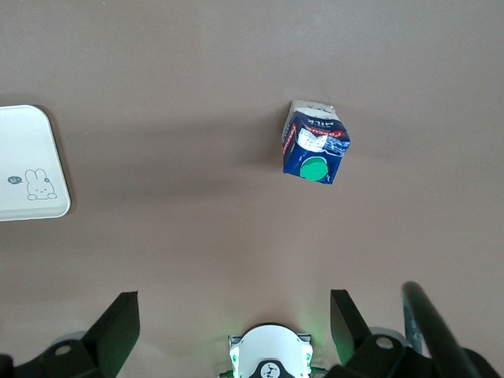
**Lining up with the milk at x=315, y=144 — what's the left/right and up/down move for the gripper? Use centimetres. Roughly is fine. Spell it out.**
Eight centimetres to the right / seven centimetres up.

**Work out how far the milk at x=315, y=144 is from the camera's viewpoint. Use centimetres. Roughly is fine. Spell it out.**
Thirty-nine centimetres.

